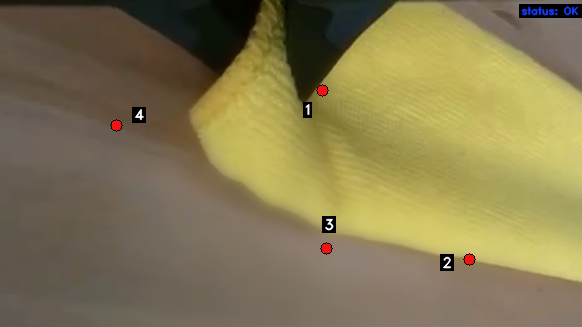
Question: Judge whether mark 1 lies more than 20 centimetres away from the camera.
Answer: No

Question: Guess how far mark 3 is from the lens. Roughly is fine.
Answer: I'd say 12 centimetres.

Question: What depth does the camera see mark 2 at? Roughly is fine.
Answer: Mark 2 sits about 15 centimetres away.

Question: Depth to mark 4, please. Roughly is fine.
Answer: Its depth is about 10 centimetres.

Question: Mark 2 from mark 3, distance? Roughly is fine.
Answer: Just about 6 centimetres.

